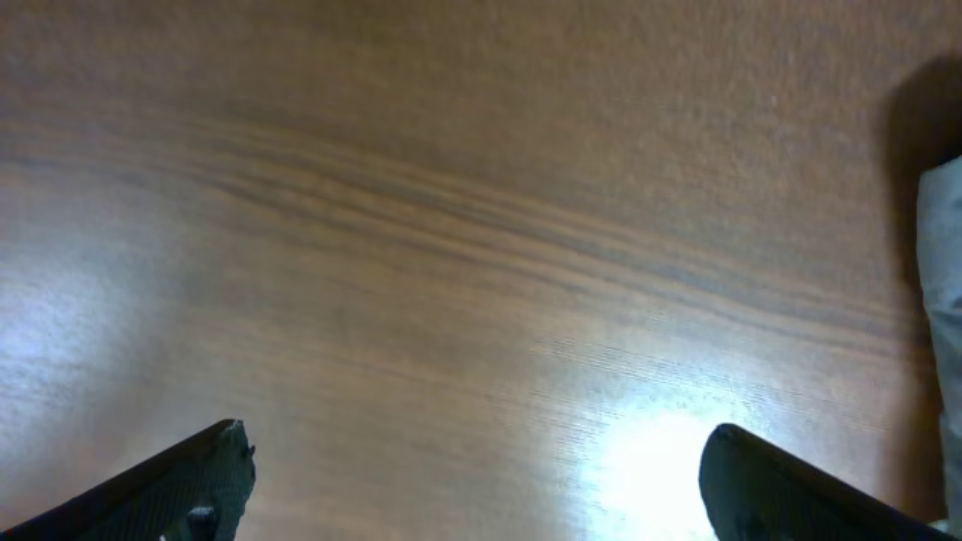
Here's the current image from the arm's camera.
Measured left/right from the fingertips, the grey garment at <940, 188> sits 188 millimetres right.
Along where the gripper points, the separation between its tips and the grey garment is 122 millimetres.
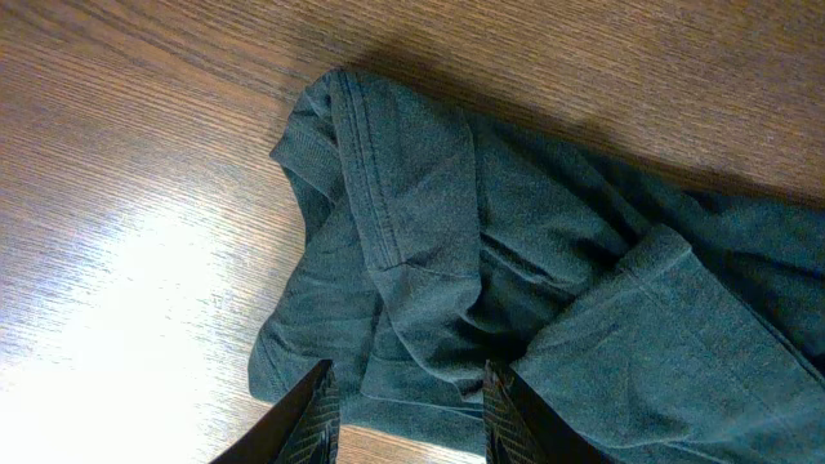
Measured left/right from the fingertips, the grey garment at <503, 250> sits 38 millimetres right.
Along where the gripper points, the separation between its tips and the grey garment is 87 millimetres.
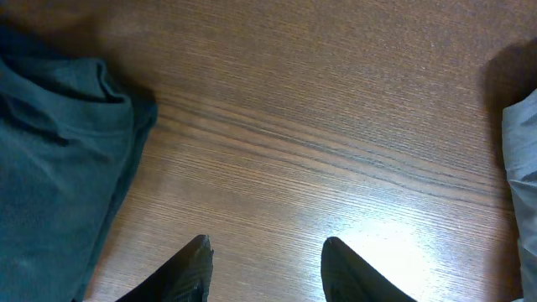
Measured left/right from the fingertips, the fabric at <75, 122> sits 151 millimetres left.
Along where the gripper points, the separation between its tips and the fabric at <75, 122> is 130 millimetres.
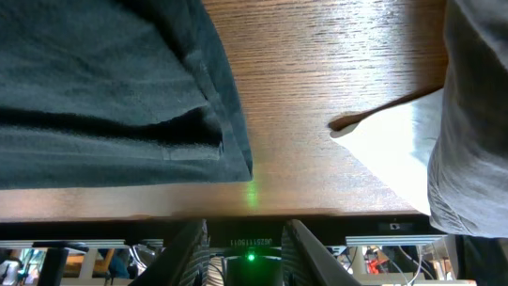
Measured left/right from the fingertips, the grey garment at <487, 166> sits 65 millimetres right.
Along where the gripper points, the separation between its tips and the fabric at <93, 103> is 43 millimetres.
